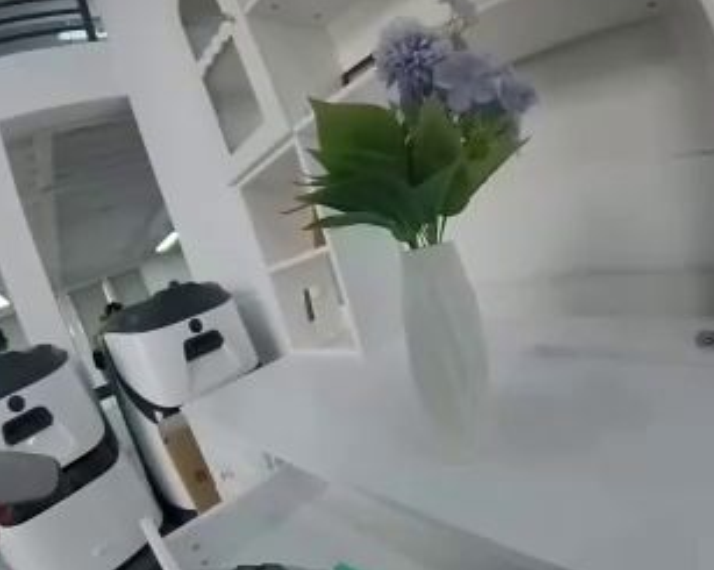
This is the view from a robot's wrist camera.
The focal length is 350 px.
Weighing point [303, 124] against point [461, 519] for camera distance, the nearer is point [461, 519].
Given point [73, 399] and point [87, 89], the farther one from the lens is point [87, 89].
The distance between the lens and point [103, 550] is 28.4 inches.
Point [198, 203] has a depth from the camera of 61.6 inches.
The distance from the camera to point [494, 180] is 30.2 inches.
